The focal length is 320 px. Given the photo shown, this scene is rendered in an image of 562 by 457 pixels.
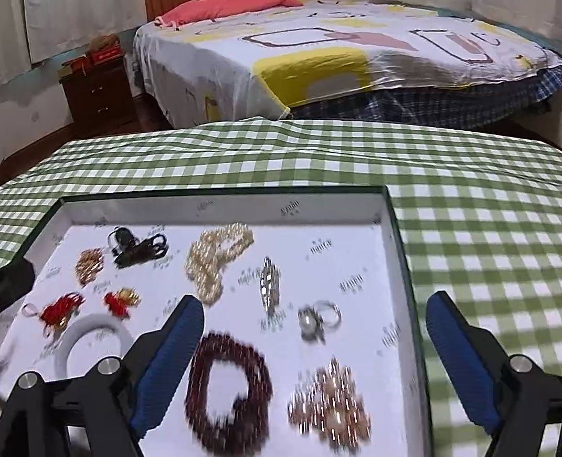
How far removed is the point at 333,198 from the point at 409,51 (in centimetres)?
53.1

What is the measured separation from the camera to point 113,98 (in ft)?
5.875

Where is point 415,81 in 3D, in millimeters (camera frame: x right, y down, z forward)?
(279, -310, 585)

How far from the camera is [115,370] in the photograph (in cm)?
7.4

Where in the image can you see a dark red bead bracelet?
[229, 393]

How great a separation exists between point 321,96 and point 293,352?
1.464 ft

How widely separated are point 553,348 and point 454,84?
2.280ft

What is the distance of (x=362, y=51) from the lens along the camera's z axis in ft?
1.666

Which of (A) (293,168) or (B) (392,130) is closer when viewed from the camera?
(A) (293,168)

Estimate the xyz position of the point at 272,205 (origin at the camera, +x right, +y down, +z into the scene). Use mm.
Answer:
(-7, -19, 262)

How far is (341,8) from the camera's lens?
4.837 ft

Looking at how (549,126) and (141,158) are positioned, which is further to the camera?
(549,126)

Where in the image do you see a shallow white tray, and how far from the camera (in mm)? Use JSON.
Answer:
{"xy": [229, 208], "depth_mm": 269}

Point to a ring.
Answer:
(318, 320)

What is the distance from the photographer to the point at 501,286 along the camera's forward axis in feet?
0.639

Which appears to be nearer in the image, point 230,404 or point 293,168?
point 230,404

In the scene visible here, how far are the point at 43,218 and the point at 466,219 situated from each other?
410 mm

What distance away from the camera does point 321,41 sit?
0.577m

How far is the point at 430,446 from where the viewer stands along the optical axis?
0.104 metres

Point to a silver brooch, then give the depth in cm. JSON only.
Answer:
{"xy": [269, 283], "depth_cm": 22.5}

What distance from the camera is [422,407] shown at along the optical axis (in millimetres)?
123
